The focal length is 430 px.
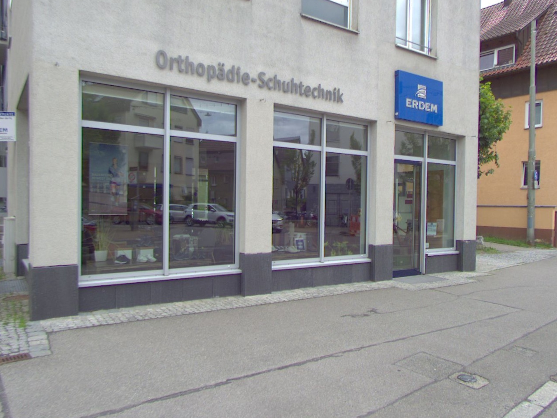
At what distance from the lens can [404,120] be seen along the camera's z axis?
861 cm

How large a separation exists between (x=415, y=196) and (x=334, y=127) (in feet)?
10.00

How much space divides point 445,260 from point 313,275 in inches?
148

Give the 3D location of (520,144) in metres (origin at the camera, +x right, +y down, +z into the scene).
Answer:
(11.59, -2.95, 20.99)

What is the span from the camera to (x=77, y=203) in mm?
5239

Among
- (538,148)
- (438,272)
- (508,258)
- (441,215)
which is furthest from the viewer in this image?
(538,148)

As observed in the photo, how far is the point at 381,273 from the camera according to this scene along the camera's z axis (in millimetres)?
8287

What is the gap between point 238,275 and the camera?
21.6 ft

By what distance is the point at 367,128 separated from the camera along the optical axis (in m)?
8.37

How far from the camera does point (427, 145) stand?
10.7 metres

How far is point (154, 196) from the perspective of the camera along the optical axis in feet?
39.0

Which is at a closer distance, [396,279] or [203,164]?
[396,279]

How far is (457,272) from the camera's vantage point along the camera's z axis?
9.42 metres

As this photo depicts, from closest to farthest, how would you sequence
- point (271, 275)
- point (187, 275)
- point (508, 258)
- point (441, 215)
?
point (187, 275), point (271, 275), point (441, 215), point (508, 258)

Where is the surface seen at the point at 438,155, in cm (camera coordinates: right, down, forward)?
(386, -125, 1052)

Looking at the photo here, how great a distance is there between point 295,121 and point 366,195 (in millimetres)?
2004

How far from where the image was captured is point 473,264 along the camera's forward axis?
10.0 m

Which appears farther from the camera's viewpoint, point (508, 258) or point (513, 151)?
point (513, 151)

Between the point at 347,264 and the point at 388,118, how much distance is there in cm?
280

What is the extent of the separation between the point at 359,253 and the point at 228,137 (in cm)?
337

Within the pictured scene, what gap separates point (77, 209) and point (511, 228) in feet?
62.0

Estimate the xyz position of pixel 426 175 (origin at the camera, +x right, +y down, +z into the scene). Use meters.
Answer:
(3.64, -0.78, 10.71)

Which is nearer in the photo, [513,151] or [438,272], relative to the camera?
[438,272]
